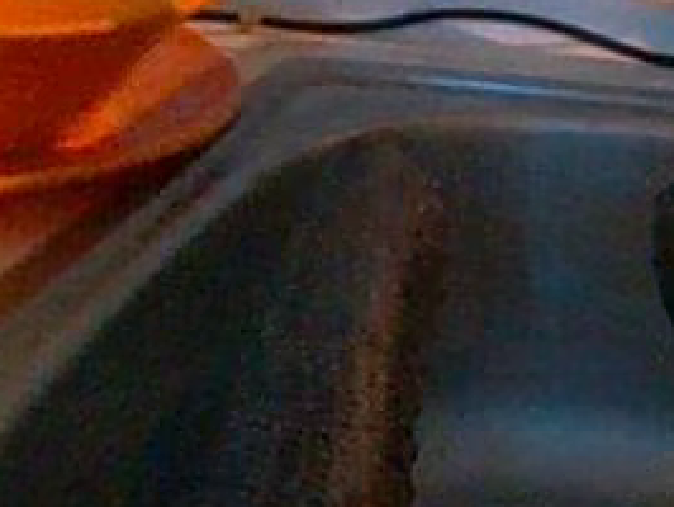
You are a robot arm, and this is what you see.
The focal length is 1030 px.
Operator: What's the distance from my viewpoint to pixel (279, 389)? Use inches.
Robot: about 2.7 inches
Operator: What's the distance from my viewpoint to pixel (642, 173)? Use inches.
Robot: about 16.5 inches
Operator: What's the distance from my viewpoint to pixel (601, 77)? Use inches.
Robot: about 18.0 inches
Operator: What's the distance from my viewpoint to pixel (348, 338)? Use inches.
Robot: about 2.8 inches
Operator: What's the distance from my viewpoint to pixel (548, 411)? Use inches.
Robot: about 18.2 inches
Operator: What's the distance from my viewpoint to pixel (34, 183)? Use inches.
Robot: about 12.9 inches
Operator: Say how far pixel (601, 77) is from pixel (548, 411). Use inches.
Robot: about 6.1 inches
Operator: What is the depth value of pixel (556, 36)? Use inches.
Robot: about 19.1 inches
